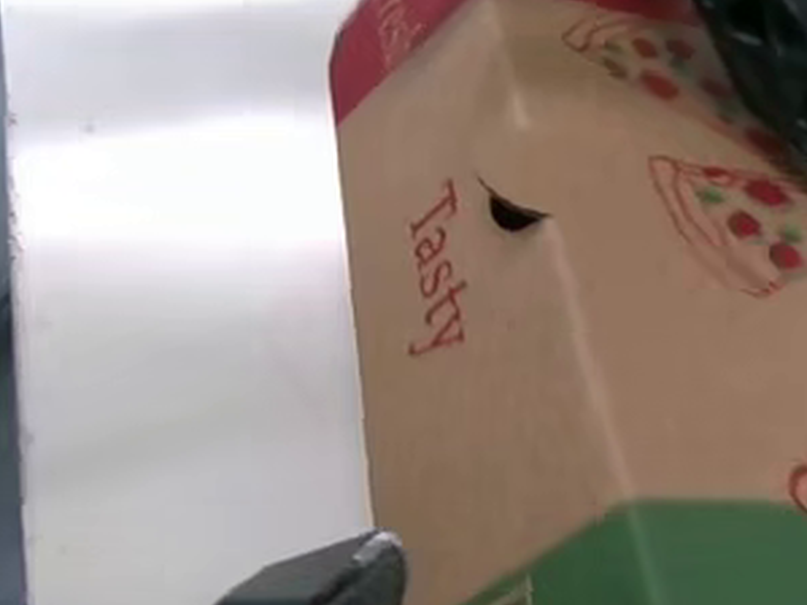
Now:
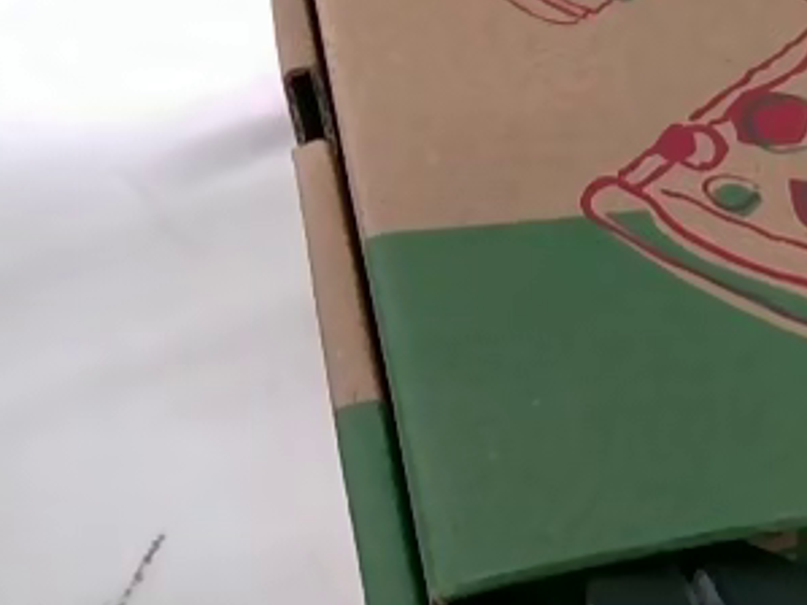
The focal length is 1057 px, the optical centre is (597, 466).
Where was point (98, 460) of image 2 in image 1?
out of view
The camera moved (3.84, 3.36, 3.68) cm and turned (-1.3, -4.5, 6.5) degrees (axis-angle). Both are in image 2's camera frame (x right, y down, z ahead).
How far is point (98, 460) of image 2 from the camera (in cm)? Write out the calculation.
Same point in image 1: out of view, so can't triangulate
Depth by eye ≈ 18.4 cm
